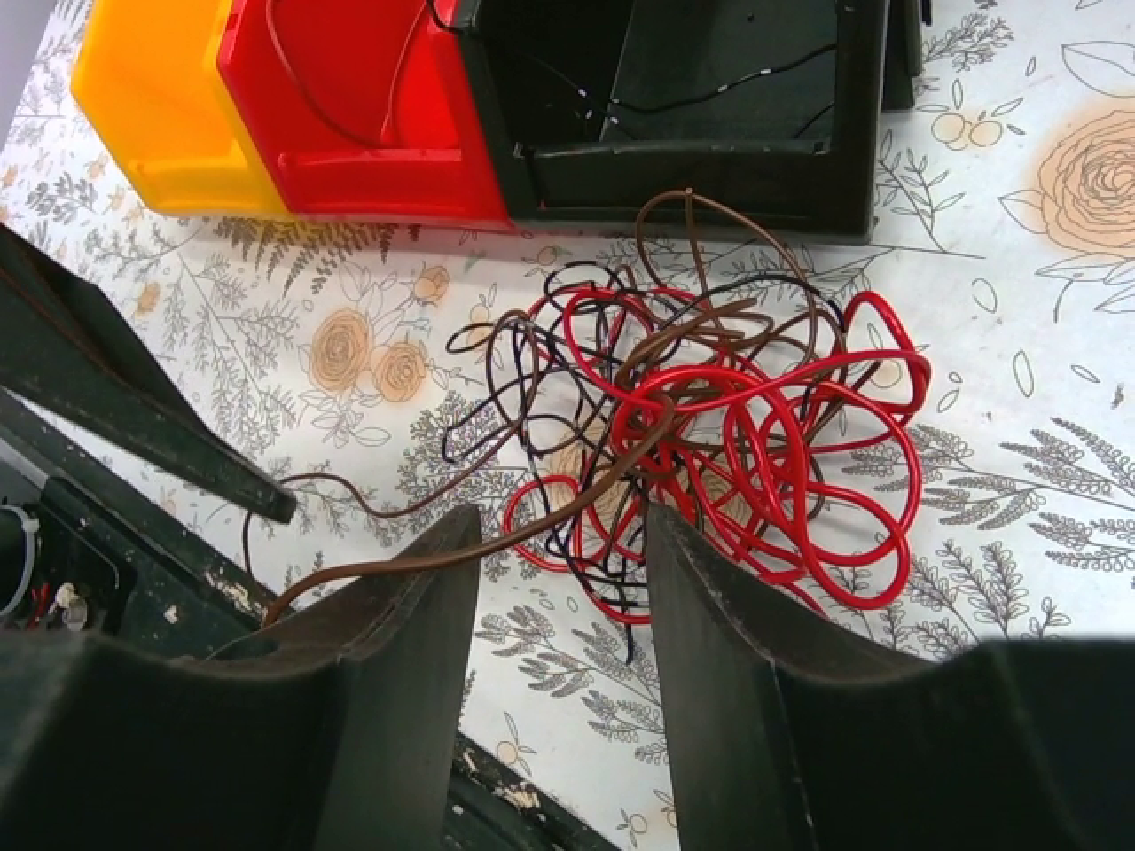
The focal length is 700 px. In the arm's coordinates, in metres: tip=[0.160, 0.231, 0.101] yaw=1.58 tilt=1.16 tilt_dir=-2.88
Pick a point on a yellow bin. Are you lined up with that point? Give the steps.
Yellow bin: pixel (148, 84)
Spot straight below the gripper: (701, 546)
Error right in the image ~ -0.258 m
Error up in the image ~ 0.233 m
Image right, in the arm's axes = (cos(yaw), sin(yaw)) = (cos(1.58), sin(1.58)) = (-0.009, 1.000)
Image up, in the arm's axes = (-sin(yaw), cos(yaw)) = (-1.000, -0.009)
Move = error right * image right + error up * image up = -0.258 * (-0.009, 1.000) + 0.233 * (-1.000, -0.009) = (-0.231, -0.260) m
New position = tip + move = (0.160, 0.231) + (-0.231, -0.260) = (-0.071, -0.029) m
Distance to move = sqrt((-0.231)**2 + (-0.260)**2) = 0.348 m
Lined up (within 0.02 m)? 0.348 >= 0.02, so no
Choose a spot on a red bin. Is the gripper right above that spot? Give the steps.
Red bin: pixel (348, 89)
Spot straight below the gripper: (701, 546)
Error right in the image ~ -0.142 m
Error up in the image ~ 0.202 m
Image right, in the arm's axes = (cos(yaw), sin(yaw)) = (cos(1.58), sin(1.58)) = (-0.009, 1.000)
Image up, in the arm's axes = (-sin(yaw), cos(yaw)) = (-1.000, -0.009)
Move = error right * image right + error up * image up = -0.142 * (-0.009, 1.000) + 0.202 * (-1.000, -0.009) = (-0.201, -0.144) m
New position = tip + move = (0.160, 0.231) + (-0.201, -0.144) = (-0.041, 0.087) m
Distance to move = sqrt((-0.201)**2 + (-0.144)**2) = 0.247 m
Lined up (within 0.02 m)? 0.247 >= 0.02, so no
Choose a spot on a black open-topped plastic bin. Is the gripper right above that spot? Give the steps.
Black open-topped plastic bin: pixel (777, 149)
Spot straight below the gripper: (701, 546)
Error right in the image ~ 0.042 m
Error up in the image ~ 0.101 m
Image right, in the arm's axes = (cos(yaw), sin(yaw)) = (cos(1.58), sin(1.58)) = (-0.009, 1.000)
Image up, in the arm's axes = (-sin(yaw), cos(yaw)) = (-1.000, -0.009)
Move = error right * image right + error up * image up = 0.042 * (-0.009, 1.000) + 0.101 * (-1.000, -0.009) = (-0.101, 0.041) m
New position = tip + move = (0.160, 0.231) + (-0.101, 0.041) = (0.059, 0.272) m
Distance to move = sqrt((-0.101)**2 + 0.041**2) = 0.109 m
Lined up (within 0.02 m)? 0.109 >= 0.02, so no
